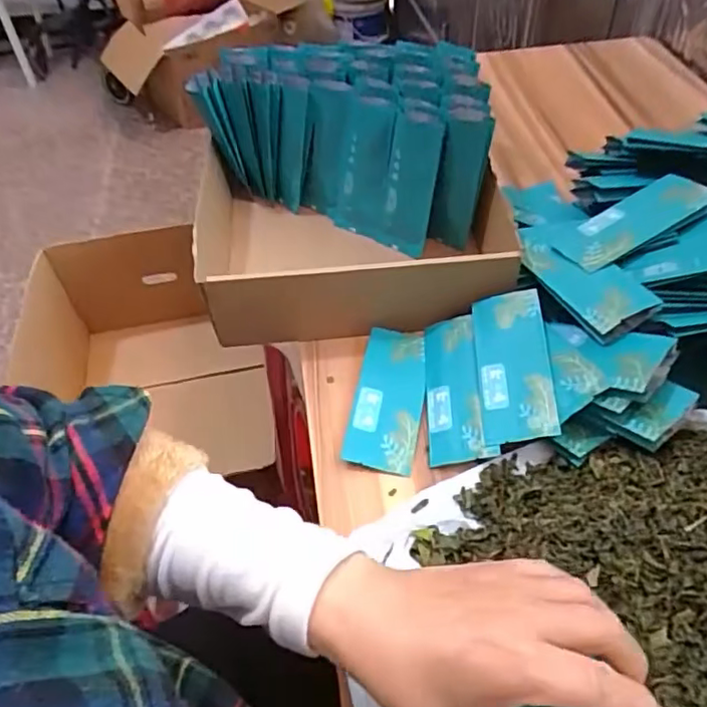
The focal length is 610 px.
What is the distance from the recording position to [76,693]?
0.636ft

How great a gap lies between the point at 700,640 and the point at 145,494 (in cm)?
29.1

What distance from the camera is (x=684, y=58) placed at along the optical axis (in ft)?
2.92

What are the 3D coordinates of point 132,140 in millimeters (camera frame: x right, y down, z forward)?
(-758, -731, 2096)

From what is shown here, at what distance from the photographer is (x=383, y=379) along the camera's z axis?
20.05 inches

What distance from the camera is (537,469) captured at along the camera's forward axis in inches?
17.54

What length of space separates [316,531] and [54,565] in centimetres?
13.1

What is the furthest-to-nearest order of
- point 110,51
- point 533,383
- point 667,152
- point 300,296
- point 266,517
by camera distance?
1. point 110,51
2. point 667,152
3. point 300,296
4. point 533,383
5. point 266,517

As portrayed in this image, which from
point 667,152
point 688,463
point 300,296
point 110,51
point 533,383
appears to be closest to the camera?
point 688,463

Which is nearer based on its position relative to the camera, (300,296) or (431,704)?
(431,704)

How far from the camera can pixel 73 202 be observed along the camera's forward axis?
196.9 centimetres

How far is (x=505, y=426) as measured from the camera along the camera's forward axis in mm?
450

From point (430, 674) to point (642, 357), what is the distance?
0.29 metres

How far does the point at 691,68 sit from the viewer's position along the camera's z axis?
2.896ft

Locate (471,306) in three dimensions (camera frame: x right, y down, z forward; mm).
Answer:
(103, -40, 526)

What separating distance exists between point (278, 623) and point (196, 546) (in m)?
0.06

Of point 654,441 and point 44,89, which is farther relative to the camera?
point 44,89

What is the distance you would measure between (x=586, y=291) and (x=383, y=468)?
0.21 m

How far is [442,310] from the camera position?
1.759 ft

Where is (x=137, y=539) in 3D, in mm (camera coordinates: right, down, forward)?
(-109, 94, 308)

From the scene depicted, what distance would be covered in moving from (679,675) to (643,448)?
0.557 ft

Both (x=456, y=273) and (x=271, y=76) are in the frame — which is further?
(x=271, y=76)

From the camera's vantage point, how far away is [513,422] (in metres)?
0.45
